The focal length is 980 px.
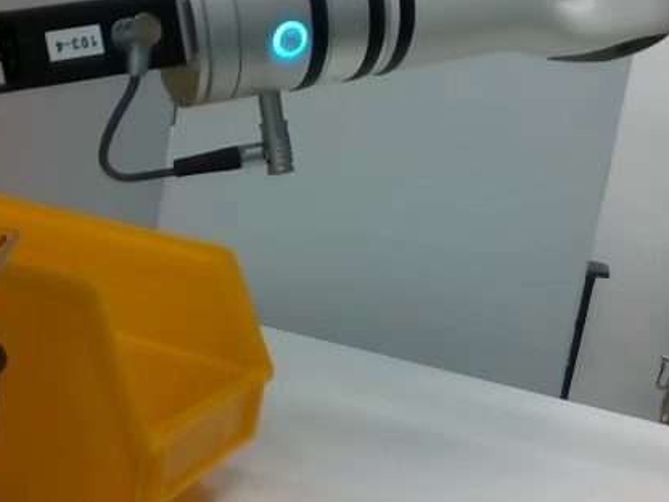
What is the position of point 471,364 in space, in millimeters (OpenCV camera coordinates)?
(126, 104, 920)

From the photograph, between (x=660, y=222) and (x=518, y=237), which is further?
(x=660, y=222)

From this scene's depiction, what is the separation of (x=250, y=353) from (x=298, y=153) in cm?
40.7

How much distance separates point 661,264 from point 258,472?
2.175 metres

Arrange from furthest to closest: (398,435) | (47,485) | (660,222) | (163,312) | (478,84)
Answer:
(660,222), (478,84), (398,435), (163,312), (47,485)

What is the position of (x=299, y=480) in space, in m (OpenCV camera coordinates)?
(-0.019, 0.126, 0.544)

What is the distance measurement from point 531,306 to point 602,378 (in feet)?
5.881

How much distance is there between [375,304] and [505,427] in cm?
23.8

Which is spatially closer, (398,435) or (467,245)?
(398,435)

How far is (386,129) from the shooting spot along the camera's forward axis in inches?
35.05

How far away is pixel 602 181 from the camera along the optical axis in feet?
2.935

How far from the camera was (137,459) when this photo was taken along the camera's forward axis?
15.65 inches

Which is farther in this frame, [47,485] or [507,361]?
[507,361]

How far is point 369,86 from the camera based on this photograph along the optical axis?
0.885m

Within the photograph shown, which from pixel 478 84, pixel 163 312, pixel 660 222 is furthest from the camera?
pixel 660 222

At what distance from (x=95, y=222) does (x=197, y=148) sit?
364 mm

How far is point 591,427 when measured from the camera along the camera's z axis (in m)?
0.738

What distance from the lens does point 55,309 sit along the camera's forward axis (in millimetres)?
399

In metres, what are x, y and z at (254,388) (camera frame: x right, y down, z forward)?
(-0.041, 0.071, 0.505)

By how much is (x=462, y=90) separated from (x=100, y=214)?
1.108 ft

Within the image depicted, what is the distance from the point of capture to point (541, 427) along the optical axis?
2.353 ft

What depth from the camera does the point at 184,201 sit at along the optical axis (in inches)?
35.66

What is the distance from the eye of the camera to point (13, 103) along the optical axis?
0.648 meters
